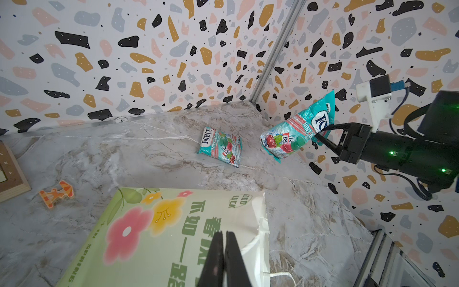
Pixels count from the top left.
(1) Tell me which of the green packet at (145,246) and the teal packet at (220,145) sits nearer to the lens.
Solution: The green packet, by the look of it.
